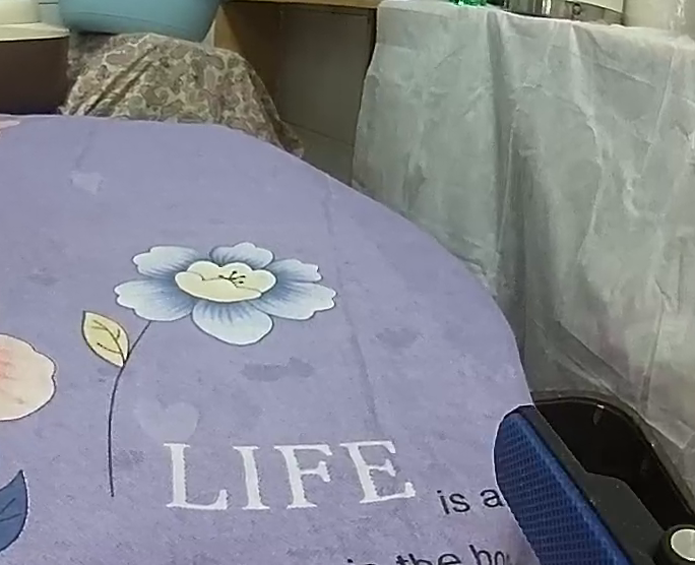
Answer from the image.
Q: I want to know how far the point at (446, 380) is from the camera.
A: 33 centimetres.
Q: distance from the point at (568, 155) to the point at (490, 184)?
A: 14 centimetres.
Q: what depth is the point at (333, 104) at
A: 139 centimetres.
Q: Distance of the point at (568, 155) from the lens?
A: 70 centimetres.
